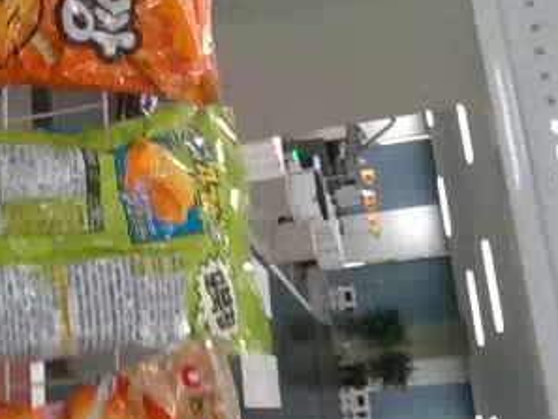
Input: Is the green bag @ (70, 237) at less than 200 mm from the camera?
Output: nope
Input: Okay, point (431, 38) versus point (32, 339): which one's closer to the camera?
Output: point (32, 339)
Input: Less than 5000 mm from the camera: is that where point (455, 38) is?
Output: yep
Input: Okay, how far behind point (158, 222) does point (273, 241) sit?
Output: around 7232 mm
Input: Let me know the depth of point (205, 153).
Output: around 475 mm
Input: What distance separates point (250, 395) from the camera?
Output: around 6016 mm
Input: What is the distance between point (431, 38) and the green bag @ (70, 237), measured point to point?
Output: around 1582 mm
